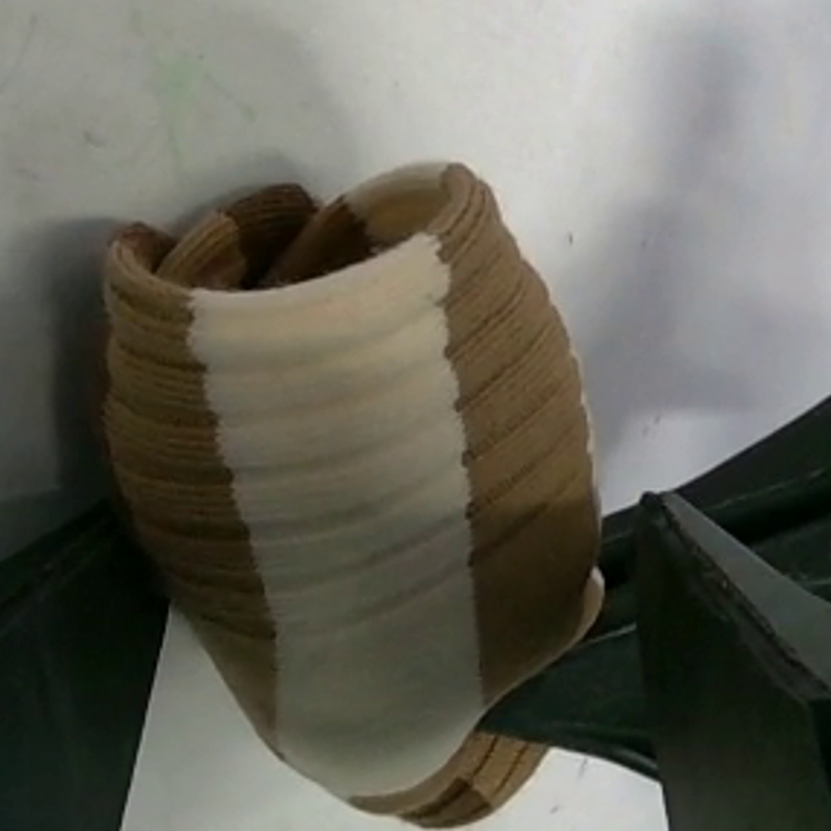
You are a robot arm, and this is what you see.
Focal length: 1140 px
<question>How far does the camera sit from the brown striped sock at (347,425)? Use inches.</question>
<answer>It's about 4.7 inches away.</answer>
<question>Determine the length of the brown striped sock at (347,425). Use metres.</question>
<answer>It comes to about 0.098 metres.</answer>
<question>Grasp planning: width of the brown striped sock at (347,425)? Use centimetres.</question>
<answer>About 5.2 centimetres.</answer>
